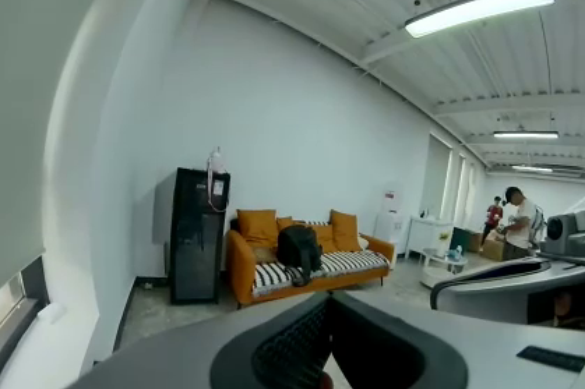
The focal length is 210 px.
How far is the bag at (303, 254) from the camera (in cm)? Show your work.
True size ≈ 35.0 cm
Opposite edges: (277, 254), (320, 254)
Size in the image = 320 - 277 = 43 px
Depth = focal length · true size / size in the image = 210 · 35.0 / 43 = 170.9 cm
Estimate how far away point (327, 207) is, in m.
2.417
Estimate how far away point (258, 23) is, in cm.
169.4
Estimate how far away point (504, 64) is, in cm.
181.2
